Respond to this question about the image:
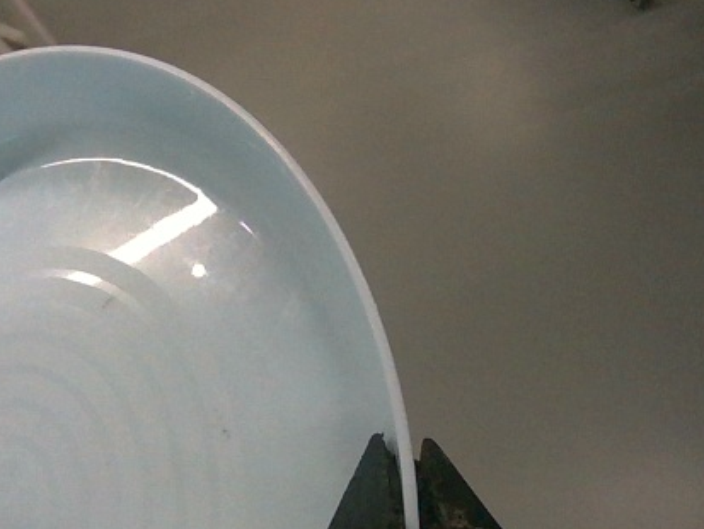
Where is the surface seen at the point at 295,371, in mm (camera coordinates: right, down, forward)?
(-10, 18, 115)

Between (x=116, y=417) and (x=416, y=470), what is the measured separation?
0.07 metres

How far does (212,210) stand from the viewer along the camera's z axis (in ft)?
0.43

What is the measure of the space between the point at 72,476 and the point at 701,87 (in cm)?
143.5

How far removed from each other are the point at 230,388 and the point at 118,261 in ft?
0.13

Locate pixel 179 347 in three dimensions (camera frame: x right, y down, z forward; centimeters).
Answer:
(-3.2, 1.6, 12.7)

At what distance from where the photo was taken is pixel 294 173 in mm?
101

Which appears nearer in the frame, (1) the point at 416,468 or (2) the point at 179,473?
(1) the point at 416,468

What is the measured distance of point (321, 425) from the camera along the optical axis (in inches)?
4.35

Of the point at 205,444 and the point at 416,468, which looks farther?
the point at 205,444

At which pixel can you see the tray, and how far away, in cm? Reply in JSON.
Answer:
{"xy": [40, 442], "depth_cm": 13.1}

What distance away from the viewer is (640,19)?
1.45 meters

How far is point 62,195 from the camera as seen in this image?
0.15 meters

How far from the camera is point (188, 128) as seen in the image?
12.9 centimetres

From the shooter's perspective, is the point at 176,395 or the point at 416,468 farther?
the point at 176,395

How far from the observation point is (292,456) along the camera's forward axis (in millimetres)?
111

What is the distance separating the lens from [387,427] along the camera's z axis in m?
0.09

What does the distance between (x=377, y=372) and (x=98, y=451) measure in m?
0.06
